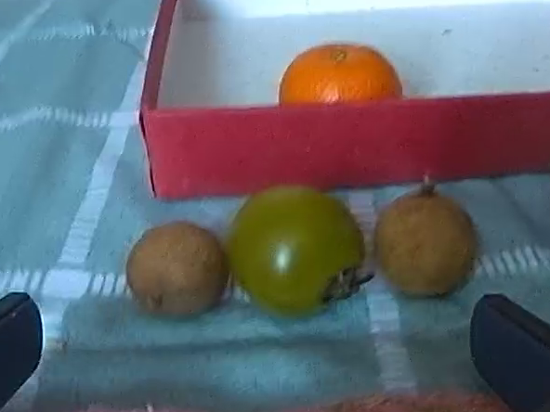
In a mirrored copy of the camera image, which side of the brown round fruit @ 175,267 would the green tomato @ 294,242 appear on: left or right?
(a) left
(b) right
Answer: (a)
Suppose the orange @ 330,70 was accidentally set down in the brown round fruit @ 175,267's spot. To return it, should it go right or left in this view?
(a) right
(b) left
Answer: (a)
